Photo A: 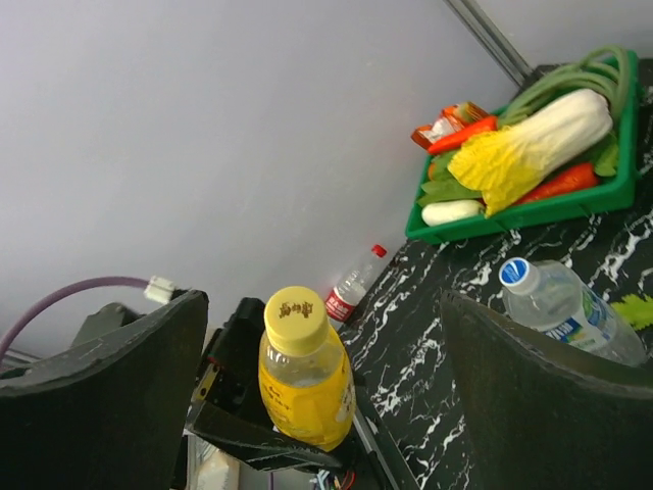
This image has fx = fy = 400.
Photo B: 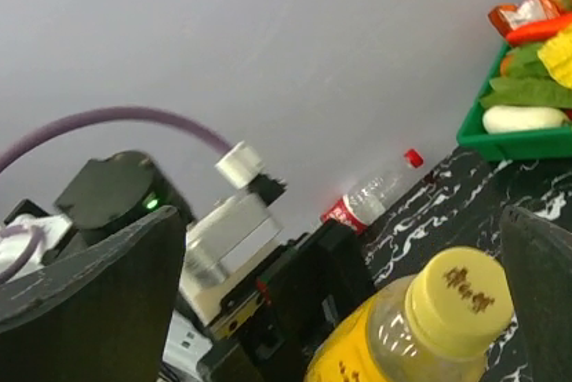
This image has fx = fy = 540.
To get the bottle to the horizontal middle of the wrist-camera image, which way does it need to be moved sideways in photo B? left
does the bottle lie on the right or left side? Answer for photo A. right
